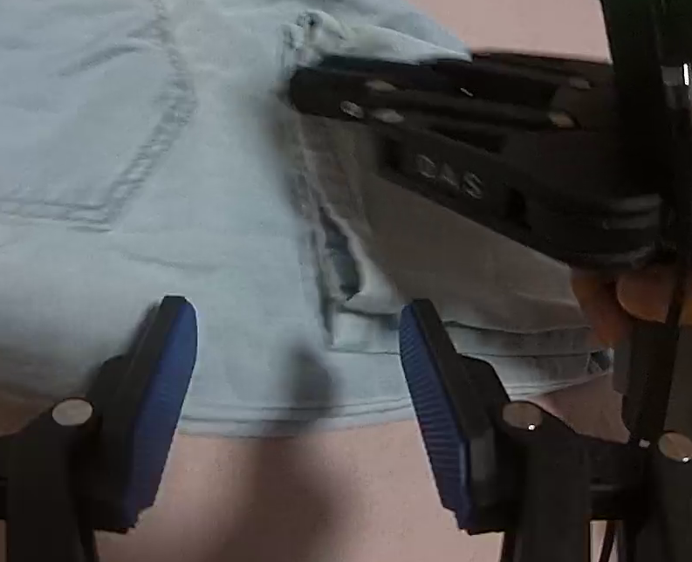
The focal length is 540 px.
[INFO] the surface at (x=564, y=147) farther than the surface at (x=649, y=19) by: 1 inch
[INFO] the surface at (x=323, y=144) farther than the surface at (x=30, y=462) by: 5 inches
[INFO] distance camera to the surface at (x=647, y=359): 6 inches
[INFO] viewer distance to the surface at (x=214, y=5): 7 inches
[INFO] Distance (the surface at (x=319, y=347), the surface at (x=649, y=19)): 5 inches
